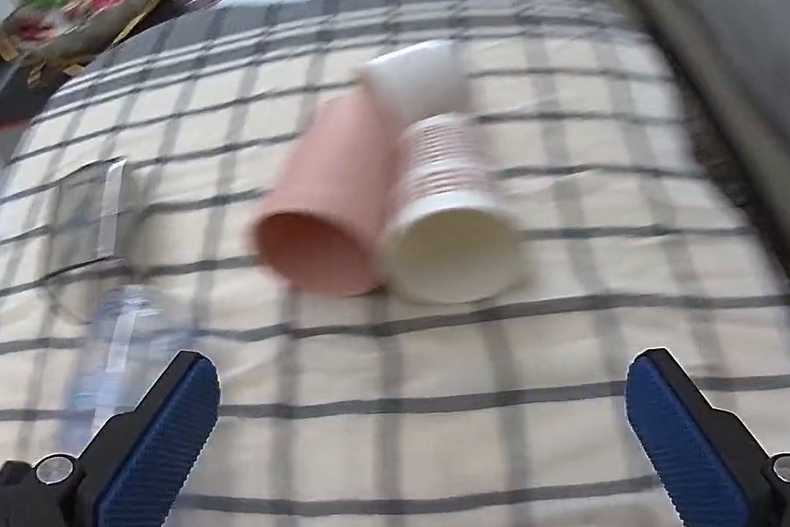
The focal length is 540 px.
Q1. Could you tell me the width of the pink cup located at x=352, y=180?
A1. 6 centimetres.

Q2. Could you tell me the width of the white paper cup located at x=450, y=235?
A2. 5 centimetres.

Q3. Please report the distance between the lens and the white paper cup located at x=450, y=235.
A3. 26 centimetres.

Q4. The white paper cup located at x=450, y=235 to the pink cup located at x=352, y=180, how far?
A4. 6 centimetres.

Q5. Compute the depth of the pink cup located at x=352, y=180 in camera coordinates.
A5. 27 centimetres.

